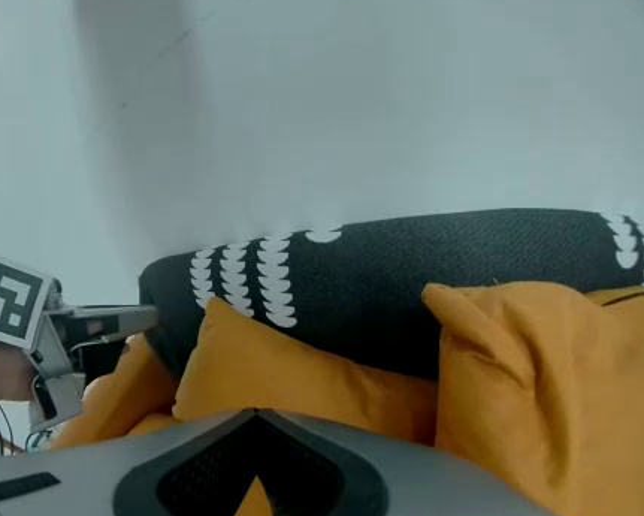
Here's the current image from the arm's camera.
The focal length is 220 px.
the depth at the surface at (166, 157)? 24.6 cm.
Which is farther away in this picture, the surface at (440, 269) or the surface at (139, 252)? The surface at (139, 252).
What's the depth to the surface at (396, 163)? 21.8 cm.
